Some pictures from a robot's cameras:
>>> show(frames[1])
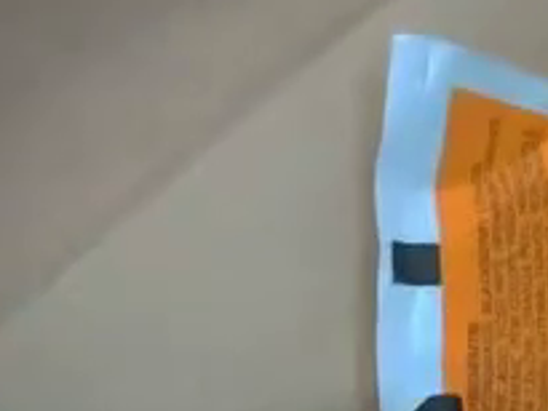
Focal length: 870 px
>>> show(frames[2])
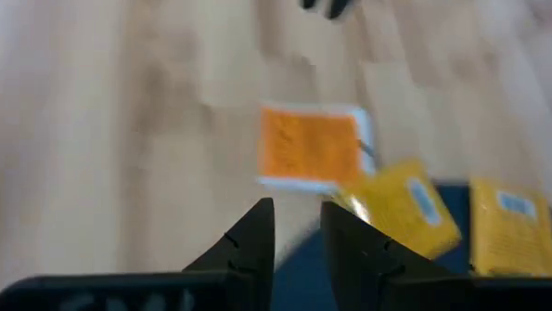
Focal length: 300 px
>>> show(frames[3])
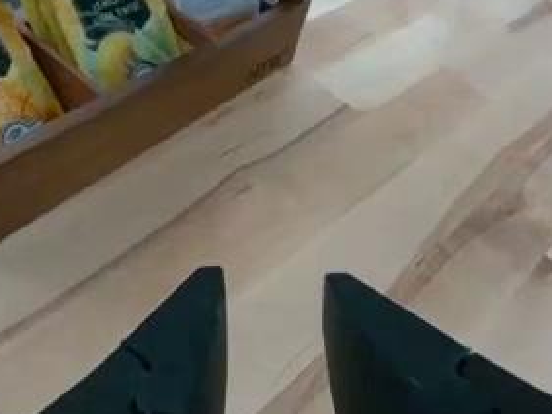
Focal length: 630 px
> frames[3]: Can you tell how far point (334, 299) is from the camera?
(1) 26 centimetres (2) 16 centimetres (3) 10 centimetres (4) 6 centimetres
3
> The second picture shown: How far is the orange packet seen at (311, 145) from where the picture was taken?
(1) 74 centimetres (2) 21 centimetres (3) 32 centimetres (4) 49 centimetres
2
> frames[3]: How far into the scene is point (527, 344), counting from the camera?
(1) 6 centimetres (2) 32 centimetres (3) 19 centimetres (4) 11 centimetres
2
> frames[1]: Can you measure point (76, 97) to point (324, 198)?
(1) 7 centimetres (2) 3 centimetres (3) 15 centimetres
2
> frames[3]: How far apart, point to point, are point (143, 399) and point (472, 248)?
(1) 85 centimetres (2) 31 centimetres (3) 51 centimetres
2
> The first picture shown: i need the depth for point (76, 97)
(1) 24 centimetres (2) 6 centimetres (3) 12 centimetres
3
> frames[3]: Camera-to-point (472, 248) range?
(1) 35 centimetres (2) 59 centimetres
1
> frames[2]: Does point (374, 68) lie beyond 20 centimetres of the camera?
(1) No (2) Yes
2
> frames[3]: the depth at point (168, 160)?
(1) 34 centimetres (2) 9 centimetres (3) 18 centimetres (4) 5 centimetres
1
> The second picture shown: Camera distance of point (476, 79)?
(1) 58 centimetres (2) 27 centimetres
2
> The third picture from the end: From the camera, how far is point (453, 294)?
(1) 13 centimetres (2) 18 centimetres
1
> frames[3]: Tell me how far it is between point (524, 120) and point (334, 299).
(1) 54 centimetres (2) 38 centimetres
2
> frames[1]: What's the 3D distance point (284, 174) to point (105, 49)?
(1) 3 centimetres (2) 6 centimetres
1
